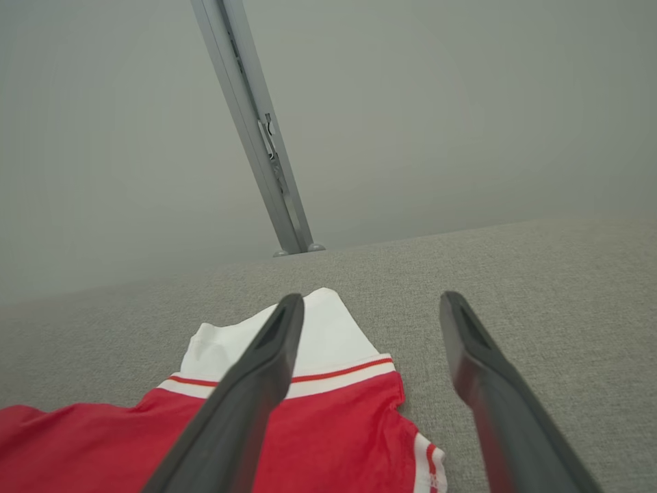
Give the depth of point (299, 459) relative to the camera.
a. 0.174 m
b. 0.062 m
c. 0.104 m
a
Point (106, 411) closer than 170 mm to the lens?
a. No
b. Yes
a
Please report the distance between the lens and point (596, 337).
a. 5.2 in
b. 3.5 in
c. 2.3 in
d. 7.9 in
d
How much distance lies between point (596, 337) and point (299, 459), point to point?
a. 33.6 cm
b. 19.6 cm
b
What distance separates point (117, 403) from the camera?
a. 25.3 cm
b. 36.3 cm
a
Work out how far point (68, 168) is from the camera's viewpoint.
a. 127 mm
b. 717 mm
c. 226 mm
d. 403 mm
b
